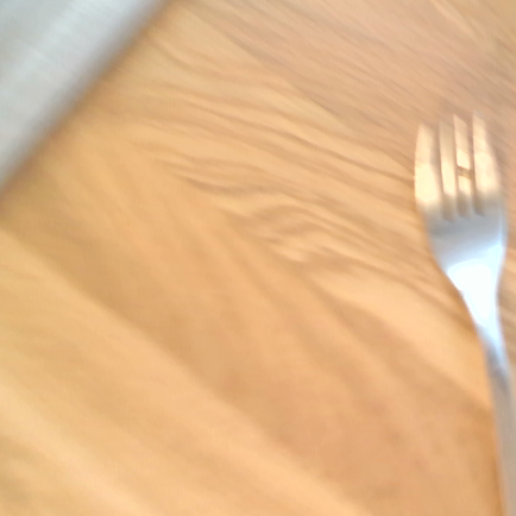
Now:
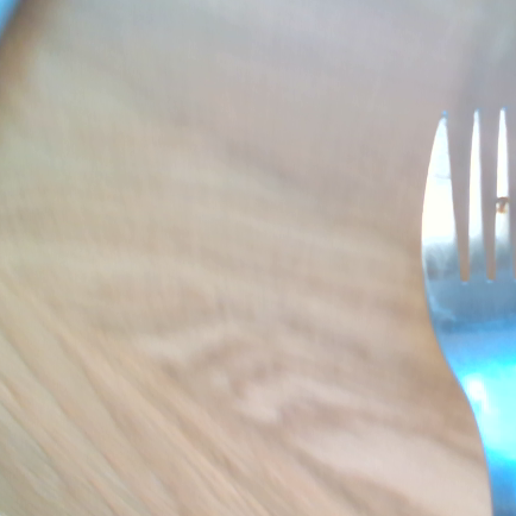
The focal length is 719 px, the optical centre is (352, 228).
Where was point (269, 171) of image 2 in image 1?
[321, 95]
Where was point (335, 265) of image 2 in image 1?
[357, 163]
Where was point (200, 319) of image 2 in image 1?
[260, 188]
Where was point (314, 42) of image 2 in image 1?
[364, 13]
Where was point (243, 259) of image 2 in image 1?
[295, 152]
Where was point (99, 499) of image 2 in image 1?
[174, 301]
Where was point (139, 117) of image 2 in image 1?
[238, 47]
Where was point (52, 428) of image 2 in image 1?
[148, 249]
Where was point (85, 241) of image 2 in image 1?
[188, 126]
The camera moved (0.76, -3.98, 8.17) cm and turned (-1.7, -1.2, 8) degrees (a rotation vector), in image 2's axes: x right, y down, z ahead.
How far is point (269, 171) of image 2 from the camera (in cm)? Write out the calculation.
Match in image 1: (321, 95)
Lens distortion: small
Corrected for the turn = (321, 95) rotated by (1.7, 1.2, -8) degrees = (316, 78)
Shift in y = 78 - 171 = -93 px
Pixels from centre = 78 - 228 = -150 px
Depth = (focal length · move down - pixels from centre · move ahead) / shift = (719 · (-3.98) - (-150) · 8.17) / (-93) = (-2861.62 - (-1225.5)) / (-93) = -1636.12 / (-93) = 17.6 cm
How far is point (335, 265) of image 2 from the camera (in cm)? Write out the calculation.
Match in image 1: (357, 163)
Lens distortion: small
Corrected for the turn = (357, 163) rotated by (1.7, 1.2, -8) degrees = (361, 140)
Shift in y = 140 - 265 = -125 px
Pixels from centre = 140 - 228 = -88 px
Depth = (focal length · move down - pixels from centre · move ahead) / shift = (719 · (-3.98) - (-88) · 8.17) / (-125) = (-2861.62 - (-718.96)) / (-125) = -2142.66 / (-125) = 17.1 cm
